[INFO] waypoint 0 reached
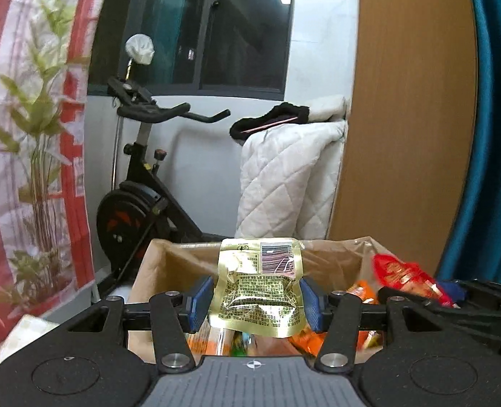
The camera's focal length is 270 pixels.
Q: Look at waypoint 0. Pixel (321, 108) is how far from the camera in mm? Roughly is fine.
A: 797 millimeters.
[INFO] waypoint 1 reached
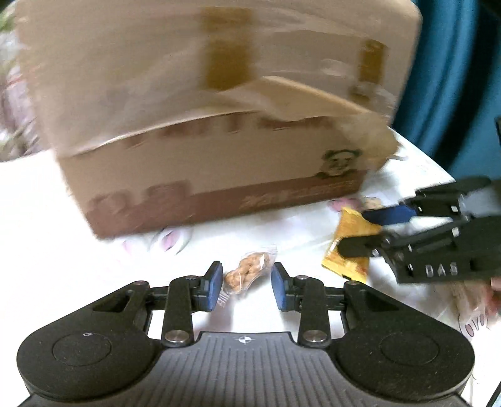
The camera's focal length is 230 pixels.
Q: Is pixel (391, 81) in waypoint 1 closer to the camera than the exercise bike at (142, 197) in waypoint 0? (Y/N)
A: Y.
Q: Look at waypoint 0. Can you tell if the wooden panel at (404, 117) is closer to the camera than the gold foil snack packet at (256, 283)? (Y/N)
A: N.
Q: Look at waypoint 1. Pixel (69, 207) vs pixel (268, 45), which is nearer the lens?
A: Pixel (268, 45).
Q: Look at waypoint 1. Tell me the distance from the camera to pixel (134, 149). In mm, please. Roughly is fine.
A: 131 millimeters.
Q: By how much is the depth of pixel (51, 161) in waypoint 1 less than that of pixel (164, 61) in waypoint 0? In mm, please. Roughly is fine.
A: 1178 millimeters.
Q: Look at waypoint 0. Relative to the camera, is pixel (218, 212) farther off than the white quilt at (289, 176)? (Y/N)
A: Y.
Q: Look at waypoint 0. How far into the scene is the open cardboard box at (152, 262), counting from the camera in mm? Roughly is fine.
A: 267 millimeters.
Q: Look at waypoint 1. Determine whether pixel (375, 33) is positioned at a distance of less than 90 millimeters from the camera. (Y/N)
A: N.
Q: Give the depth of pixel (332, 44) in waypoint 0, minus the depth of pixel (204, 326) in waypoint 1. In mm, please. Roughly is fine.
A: 869 millimeters.
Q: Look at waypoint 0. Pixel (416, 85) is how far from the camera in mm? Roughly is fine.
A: 476 millimeters.
